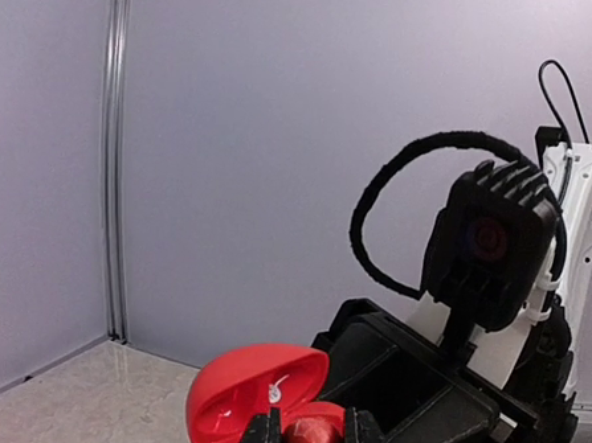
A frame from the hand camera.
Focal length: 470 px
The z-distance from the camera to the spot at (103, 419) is 23.7 in.
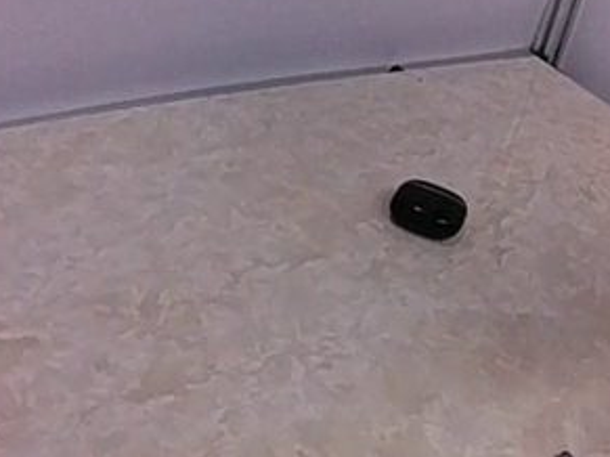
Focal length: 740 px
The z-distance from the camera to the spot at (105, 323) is 16.2 in.
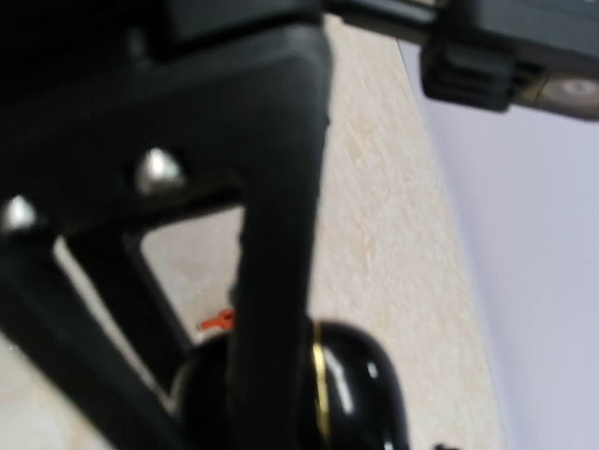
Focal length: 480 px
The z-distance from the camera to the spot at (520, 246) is 23.7 in.
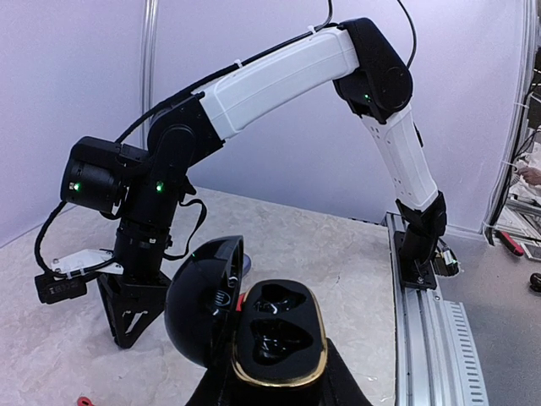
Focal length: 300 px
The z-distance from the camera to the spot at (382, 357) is 13.0 in.
